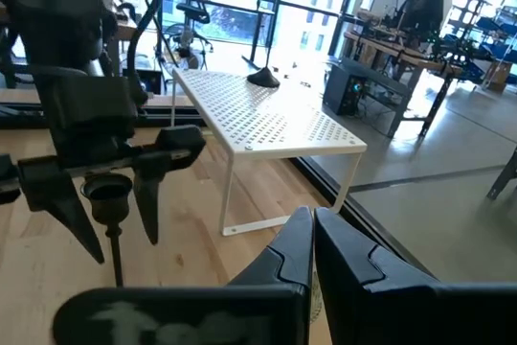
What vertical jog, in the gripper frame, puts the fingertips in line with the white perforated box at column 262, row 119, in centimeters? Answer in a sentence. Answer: It's 4 centimetres down in the gripper's frame.
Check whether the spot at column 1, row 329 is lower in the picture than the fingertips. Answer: Yes.
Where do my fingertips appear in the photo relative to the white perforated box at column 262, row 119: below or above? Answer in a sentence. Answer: In the photo, the fingertips are below the white perforated box at column 262, row 119.
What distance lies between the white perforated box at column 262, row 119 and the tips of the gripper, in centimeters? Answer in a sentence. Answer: The gap is 38 centimetres.
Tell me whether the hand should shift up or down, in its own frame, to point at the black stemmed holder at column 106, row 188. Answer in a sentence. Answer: You'd move down.
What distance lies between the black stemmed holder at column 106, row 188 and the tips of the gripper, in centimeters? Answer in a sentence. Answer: The gap is 19 centimetres.
